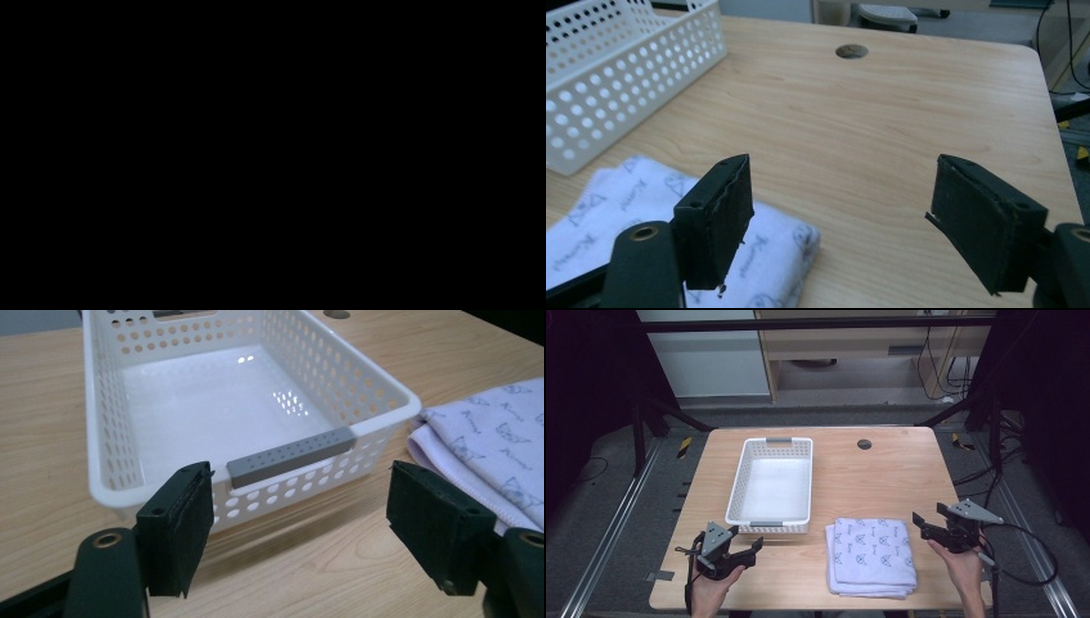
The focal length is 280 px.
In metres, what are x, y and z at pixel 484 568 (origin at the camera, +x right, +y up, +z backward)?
(0.051, -0.025, -0.066)

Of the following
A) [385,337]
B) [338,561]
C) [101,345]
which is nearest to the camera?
[338,561]

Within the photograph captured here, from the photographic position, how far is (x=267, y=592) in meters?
0.18

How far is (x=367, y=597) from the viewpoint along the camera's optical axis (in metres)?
0.19

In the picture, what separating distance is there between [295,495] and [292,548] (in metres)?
0.04

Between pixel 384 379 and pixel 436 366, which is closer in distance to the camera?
pixel 384 379

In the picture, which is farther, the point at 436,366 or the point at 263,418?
the point at 436,366

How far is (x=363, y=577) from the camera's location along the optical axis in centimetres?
19.4

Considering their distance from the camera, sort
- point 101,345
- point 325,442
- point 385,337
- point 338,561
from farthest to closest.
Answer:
1. point 385,337
2. point 101,345
3. point 338,561
4. point 325,442

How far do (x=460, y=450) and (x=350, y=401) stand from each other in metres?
0.11

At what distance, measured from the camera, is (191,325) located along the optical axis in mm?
353

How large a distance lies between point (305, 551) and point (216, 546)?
0.07 m

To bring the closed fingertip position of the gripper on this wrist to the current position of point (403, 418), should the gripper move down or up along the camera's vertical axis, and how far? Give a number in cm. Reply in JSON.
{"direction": "up", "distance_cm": 3.8}

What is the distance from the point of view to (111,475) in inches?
6.14

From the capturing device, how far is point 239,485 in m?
0.15

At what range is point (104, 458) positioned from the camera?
157 mm

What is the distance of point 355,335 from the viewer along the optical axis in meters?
0.45

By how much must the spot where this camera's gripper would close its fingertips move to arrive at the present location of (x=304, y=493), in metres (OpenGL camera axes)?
(0.016, -0.016, -0.110)

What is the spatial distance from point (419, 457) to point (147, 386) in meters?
0.31

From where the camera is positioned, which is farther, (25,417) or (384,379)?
(25,417)

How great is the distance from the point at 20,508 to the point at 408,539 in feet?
0.90

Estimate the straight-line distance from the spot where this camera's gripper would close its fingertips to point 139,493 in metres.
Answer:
0.08

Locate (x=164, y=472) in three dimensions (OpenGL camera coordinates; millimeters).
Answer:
(-95, -7, -245)

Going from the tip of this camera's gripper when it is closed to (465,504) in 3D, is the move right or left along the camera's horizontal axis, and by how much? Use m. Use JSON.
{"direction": "right", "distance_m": 0.039}

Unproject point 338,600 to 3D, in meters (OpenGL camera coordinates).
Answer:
(0.044, -0.090, -0.184)

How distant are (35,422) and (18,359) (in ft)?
0.48

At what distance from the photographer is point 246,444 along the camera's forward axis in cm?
27.3
